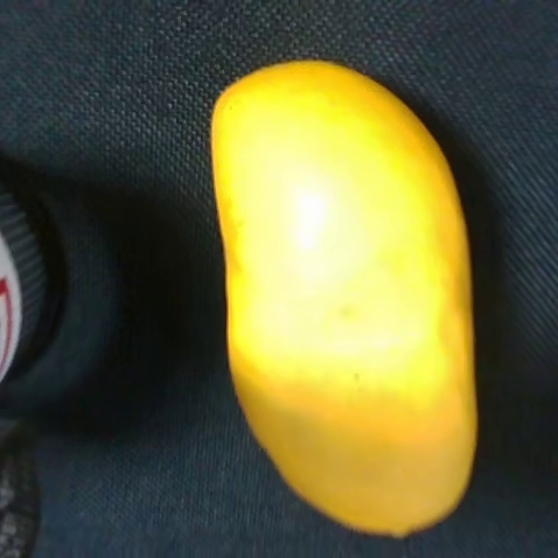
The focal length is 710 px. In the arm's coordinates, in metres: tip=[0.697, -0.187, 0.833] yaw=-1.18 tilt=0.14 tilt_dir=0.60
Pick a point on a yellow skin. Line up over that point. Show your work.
Yellow skin: at (341, 221)
Going straight down, the gripper lands at: (301, 365)
Error right in the image ~ 0.008 m
Error up in the image ~ 0.033 m
Image right, in the arm's axes = (cos(yaw), sin(yaw)) = (cos(-1.18), sin(-1.18)) = (0.381, -0.925)
Image up, in the arm's axes = (-sin(yaw), cos(yaw)) = (0.925, 0.381)
Move = error right * image right + error up * image up = 0.008 * (0.381, -0.925) + 0.033 * (0.925, 0.381) = (0.034, 0.005) m
Goal = tip + move = (0.697, -0.187) + (0.034, 0.005) = (0.731, -0.182) m
Length of the move = sqrt(0.034**2 + 0.005**2) = 0.034 m
Already lined up (within 0.02 m)? 0.034 >= 0.02, so no
